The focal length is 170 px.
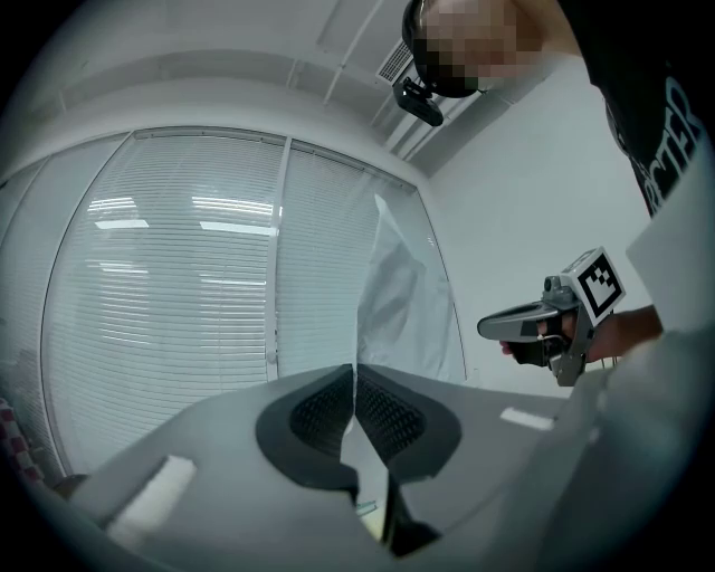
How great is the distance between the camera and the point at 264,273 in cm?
54.8

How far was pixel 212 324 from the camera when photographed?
422 mm

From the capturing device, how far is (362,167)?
1.013m

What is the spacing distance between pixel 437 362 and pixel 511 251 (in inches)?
33.44

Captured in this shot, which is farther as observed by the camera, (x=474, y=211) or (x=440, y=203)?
(x=440, y=203)

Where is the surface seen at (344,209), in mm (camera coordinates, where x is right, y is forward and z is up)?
(-65, 825, 396)

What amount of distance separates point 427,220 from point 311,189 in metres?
0.879

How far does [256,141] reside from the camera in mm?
678

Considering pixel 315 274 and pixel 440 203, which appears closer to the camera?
pixel 315 274

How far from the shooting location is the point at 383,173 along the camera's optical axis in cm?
110.0

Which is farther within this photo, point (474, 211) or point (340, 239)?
point (474, 211)

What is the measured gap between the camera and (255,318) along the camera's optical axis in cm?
49.4

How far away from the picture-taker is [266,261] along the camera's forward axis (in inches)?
22.13

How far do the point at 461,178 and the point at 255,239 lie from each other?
1621 millimetres

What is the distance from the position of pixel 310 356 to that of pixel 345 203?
2.463ft

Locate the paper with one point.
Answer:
(401, 301)

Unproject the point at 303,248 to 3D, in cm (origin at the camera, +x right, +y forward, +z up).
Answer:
(-21.8, 65.5, 15.2)

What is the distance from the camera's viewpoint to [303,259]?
2.106ft
